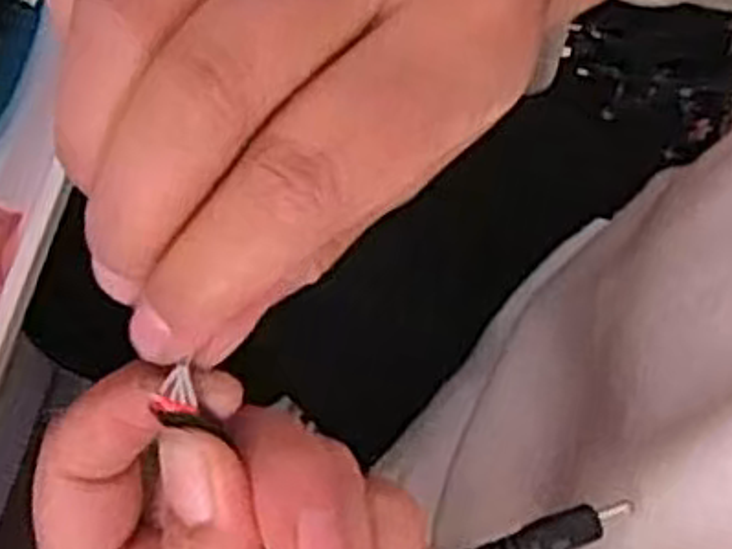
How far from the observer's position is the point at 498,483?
1.062 feet

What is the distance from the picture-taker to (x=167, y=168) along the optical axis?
17.3cm

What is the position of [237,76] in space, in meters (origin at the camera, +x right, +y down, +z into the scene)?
(-0.020, -0.030, 0.170)

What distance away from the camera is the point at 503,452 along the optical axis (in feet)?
1.08

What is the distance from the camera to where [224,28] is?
0.17 m

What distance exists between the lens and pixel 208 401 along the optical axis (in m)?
0.20

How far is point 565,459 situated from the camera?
0.29 m

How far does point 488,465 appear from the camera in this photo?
1.098ft

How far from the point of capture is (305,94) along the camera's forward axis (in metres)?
0.18

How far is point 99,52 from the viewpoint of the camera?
175 millimetres
